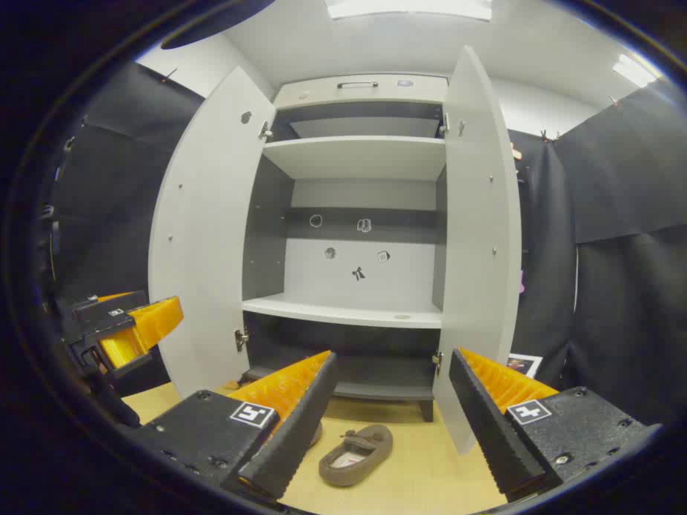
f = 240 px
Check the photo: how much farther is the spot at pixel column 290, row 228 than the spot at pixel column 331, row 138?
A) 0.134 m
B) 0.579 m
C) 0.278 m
C
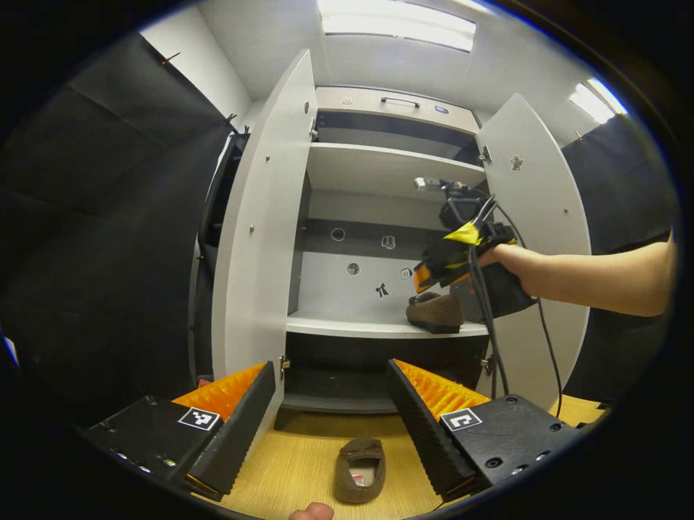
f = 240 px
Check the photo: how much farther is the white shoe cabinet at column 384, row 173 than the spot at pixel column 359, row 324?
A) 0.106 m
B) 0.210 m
A
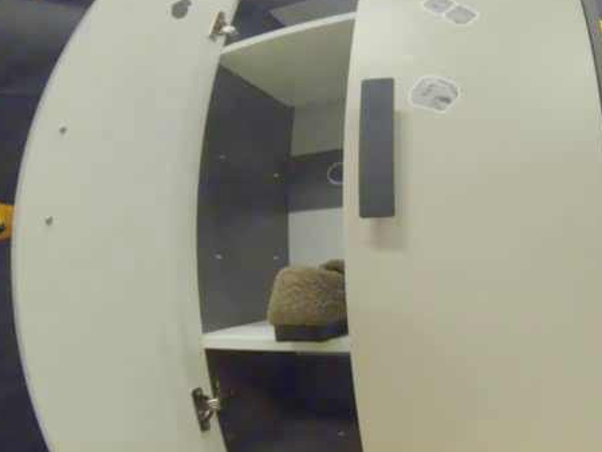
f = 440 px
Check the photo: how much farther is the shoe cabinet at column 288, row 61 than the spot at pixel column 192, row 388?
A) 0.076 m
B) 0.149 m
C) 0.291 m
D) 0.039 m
B
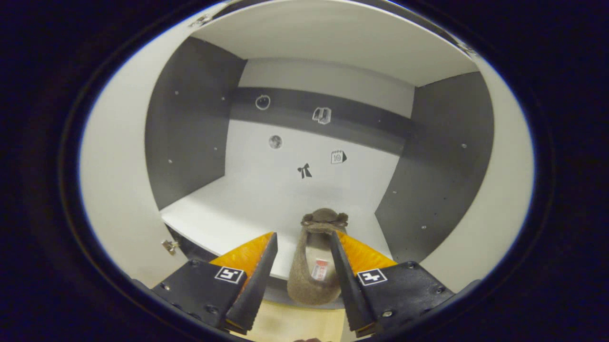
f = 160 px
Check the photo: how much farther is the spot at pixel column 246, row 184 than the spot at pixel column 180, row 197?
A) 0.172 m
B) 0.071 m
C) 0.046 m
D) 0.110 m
A
